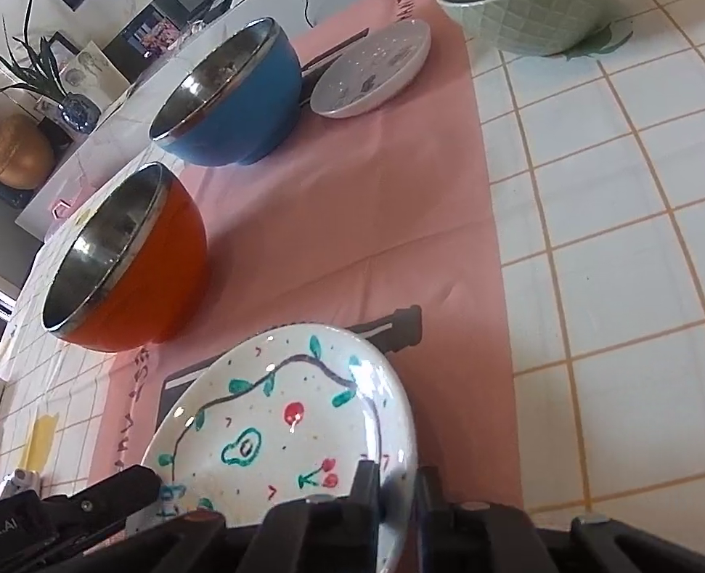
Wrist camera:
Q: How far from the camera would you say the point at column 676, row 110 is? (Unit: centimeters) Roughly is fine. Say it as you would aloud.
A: nineteen centimetres
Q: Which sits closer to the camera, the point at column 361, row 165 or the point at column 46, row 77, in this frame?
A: the point at column 361, row 165
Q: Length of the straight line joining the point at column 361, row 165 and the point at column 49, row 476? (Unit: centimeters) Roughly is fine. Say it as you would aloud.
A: thirty-three centimetres
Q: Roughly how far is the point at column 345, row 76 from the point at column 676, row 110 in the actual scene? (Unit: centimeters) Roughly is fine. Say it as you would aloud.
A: twenty-four centimetres
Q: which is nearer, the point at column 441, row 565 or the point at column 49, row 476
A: the point at column 441, row 565
